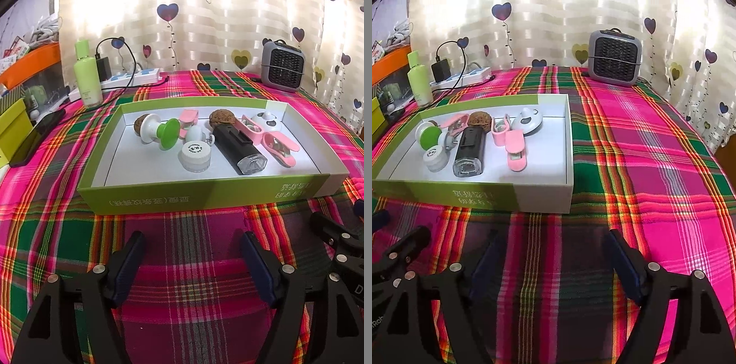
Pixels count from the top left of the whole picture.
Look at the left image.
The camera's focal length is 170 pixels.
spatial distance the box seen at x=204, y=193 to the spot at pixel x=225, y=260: 5 centimeters.
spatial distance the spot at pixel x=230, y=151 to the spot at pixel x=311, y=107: 33 centimeters.
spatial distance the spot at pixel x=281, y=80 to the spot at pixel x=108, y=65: 45 centimeters.
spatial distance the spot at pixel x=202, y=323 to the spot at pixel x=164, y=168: 14 centimeters.
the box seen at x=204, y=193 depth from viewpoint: 11 centimeters.
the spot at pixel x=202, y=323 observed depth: 8 centimeters.
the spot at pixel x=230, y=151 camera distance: 16 centimeters.
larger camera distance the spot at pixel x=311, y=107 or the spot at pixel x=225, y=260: The spot at pixel x=311, y=107.
